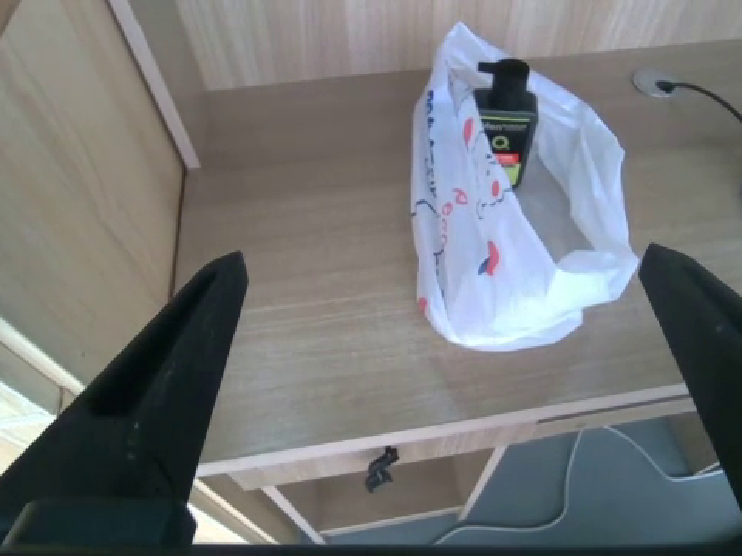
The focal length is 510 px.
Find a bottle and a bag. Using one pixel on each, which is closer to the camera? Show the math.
Bottle: pixel (506, 102), depth ≈ 44.5 cm
Bag: pixel (520, 267), depth ≈ 32.5 cm
Comparison: 32.5 < 44.5
Closer to the camera: bag
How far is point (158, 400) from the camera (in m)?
0.083
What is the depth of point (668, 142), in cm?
56.8
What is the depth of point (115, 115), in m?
0.399
